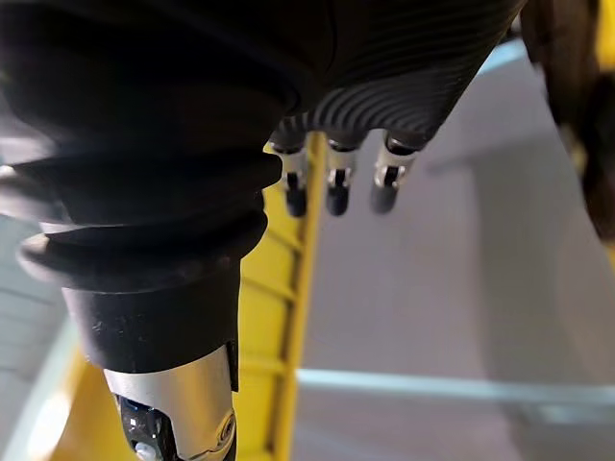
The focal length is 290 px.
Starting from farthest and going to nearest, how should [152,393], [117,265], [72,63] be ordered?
[152,393], [117,265], [72,63]

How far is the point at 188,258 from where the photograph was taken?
6.2 centimetres

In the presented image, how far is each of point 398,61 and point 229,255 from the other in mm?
61

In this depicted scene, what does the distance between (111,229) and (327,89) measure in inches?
2.26

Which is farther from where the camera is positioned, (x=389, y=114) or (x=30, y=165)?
(x=389, y=114)

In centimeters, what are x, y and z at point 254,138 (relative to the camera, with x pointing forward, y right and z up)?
(6.5, -1.0, 2.3)

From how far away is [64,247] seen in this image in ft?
0.196

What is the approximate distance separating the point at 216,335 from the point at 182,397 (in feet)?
0.068

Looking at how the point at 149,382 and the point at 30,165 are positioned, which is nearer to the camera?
the point at 30,165

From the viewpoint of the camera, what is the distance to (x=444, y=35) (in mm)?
64

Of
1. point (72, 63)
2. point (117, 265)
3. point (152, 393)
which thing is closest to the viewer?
point (72, 63)

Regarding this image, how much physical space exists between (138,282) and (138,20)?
0.146ft

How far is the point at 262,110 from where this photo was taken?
0.062 m

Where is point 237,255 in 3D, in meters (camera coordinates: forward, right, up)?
(0.071, -0.015, -0.003)

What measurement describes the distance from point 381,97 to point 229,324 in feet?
0.256

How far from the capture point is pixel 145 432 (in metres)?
0.085

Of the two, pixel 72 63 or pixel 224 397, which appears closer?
pixel 72 63

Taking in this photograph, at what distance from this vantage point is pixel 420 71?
0.073 meters

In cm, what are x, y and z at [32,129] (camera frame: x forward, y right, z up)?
(4.3, -3.9, 1.7)

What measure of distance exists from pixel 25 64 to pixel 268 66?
0.112 feet

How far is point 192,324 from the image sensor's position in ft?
0.248

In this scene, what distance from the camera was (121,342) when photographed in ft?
0.236

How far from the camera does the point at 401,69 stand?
0.072 m
